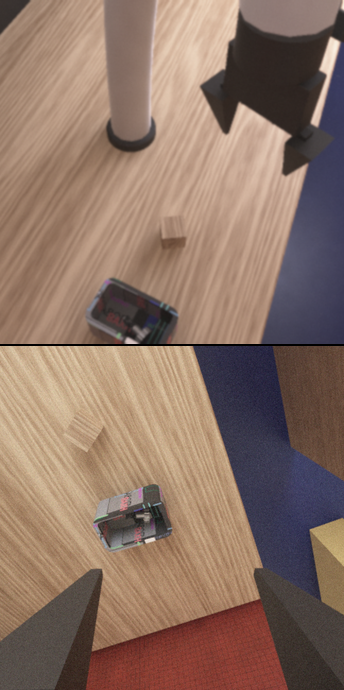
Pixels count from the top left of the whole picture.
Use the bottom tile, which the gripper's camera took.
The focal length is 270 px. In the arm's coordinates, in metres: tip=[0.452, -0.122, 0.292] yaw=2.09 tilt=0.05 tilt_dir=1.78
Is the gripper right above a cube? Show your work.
Cube: pixel (83, 429)
Spot straight below the gripper: (151, 419)
Gap right in the image ≈ -0.092 m
Gap up in the image ≈ -0.002 m
Image right, in the arm's axes = (cos(yaw), sin(yaw)) = (cos(2.09), sin(2.09)) = (-0.496, 0.868)
Image up, in the arm's axes = (-sin(yaw), cos(yaw)) = (-0.868, -0.496)
Move = gap right · image right + gap up · image up = -0.092 · (-0.496, 0.868) + (-0.002) · (-0.868, -0.496) = (0.047, -0.079) m
Target = tip + move = (0.452, -0.122) + (0.047, -0.079) = (0.499, -0.201) m
Length of the move = √(0.047² + (-0.079)²) = 0.092 m
Lined up (within 0.02 m)? 0.092 ≥ 0.02, so no
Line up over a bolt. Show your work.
Bolt: pixel (139, 515)
Spot straight below the gripper: (151, 419)
Gap right in the image ≈ -0.024 m
Gap up in the image ≈ -0.146 m
Image right, in the arm's axes = (cos(yaw), sin(yaw)) = (cos(2.09), sin(2.09)) = (-0.496, 0.868)
Image up, in the arm's axes = (-sin(yaw), cos(yaw)) = (-0.868, -0.496)
Move = gap right · image right + gap up · image up = -0.024 · (-0.496, 0.868) + (-0.146) · (-0.868, -0.496) = (0.139, 0.052) m
Target = tip + move = (0.452, -0.122) + (0.139, 0.052) = (0.591, -0.070) m
Length of the move = √(0.139² + 0.052²) = 0.148 m
Lined up before moving (within 0.02 m)? 0.148 ≥ 0.02, so no
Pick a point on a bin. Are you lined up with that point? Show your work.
Bin: pixel (132, 528)
Spot straight below the gripper: (151, 419)
Gap right in the image ≈ -0.037 m
Gap up in the image ≈ -0.177 m
Image right, in the arm's axes = (cos(yaw), sin(yaw)) = (cos(2.09), sin(2.09)) = (-0.496, 0.868)
Image up, in the arm's axes = (-sin(yaw), cos(yaw)) = (-0.868, -0.496)
Move = gap right · image right + gap up · image up = -0.037 · (-0.496, 0.868) + (-0.177) · (-0.868, -0.496) = (0.172, 0.056) m
Target = tip + move = (0.452, -0.122) + (0.172, 0.056) = (0.624, -0.066) m
Length of the move = √(0.172² + 0.056²) = 0.181 m
Lined up (within 0.02 m)? 0.181 ≥ 0.02, so no
